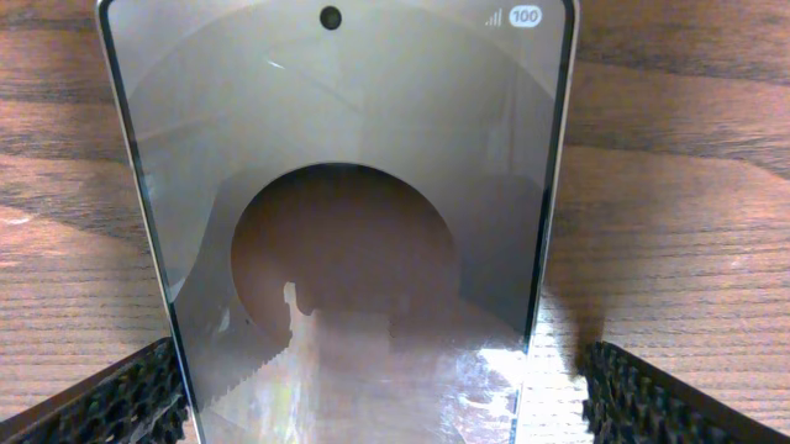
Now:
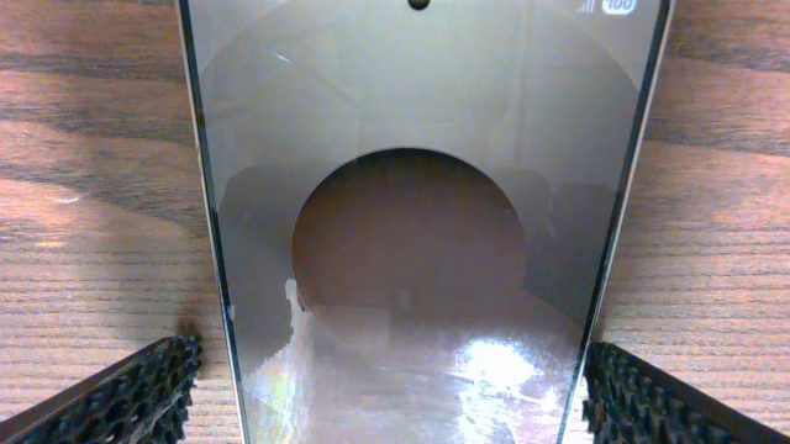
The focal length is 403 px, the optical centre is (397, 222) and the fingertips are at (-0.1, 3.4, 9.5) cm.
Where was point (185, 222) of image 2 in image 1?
[134, 239]
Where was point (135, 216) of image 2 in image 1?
[85, 234]
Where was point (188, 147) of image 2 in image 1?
[127, 167]
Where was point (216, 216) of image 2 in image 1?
[156, 233]
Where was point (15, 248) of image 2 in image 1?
out of view
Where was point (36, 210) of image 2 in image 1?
out of view
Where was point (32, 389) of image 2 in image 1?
out of view
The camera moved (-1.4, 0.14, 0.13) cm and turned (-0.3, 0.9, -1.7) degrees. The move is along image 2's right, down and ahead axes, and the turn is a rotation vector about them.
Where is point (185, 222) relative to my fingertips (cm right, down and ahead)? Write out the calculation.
Same point in image 1: (134, 239)
Lens distortion: small
With the camera's turn undone = (134, 239) rotated by (0.3, -0.9, 1.7) degrees = (125, 229)
Shift in x = 125 - 185 = -60 px
Pixels from centre = 125 - 397 = -272 px
Depth = (focal length * move right - pixels from centre * move ahead) / shift = (403 * (-1.4) - (-272) * 0.13) / (-60) = (-564.2 - (-35.36)) / (-60) = -528.84 / (-60) = 8.8 cm
Right of the camera = (x - centre x) * depth / focal length = (185 - 397) * 8.8 / 403 = -4.6 cm
Down from the camera = (y - centre y) * depth / focal length = (222 - 222) * 8.8 / 403 = 0.0 cm
Offset = (right, down, depth) - fingertips = (-4.6, 0.0, 8.8) - (-0.1, 3.4, 9.5) = (-4.5, -3.4, -0.7) cm
If I closed now, would that point be between the fingertips? no
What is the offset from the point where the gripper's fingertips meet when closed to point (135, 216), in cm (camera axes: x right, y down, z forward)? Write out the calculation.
Same point in image 1: (85, 234)
Lens distortion: small
With the camera's turn undone = (85, 234) rotated by (0.3, -0.9, 1.7) degrees = (75, 223)
Shift in x = 75 - 135 = -60 px
Pixels from centre = 75 - 397 = -322 px
Depth = (focal length * move right - pixels from centre * move ahead) / shift = (403 * (-1.4) - (-322) * 0.13) / (-60) = (-564.2 - (-41.86)) / (-60) = -522.34 / (-60) = 8.7 cm
Right of the camera = (x - centre x) * depth / focal length = (135 - 397) * 8.7 / 403 = -5.7 cm
Down from the camera = (y - centre y) * depth / focal length = (216 - 222) * 8.7 / 403 = -0.1 cm
Offset = (right, down, depth) - fingertips = (-5.7, -0.1, 8.7) - (-0.1, 3.4, 9.5) = (-5.6, -3.5, -0.8) cm
If I closed now, would that point be between the fingertips? no
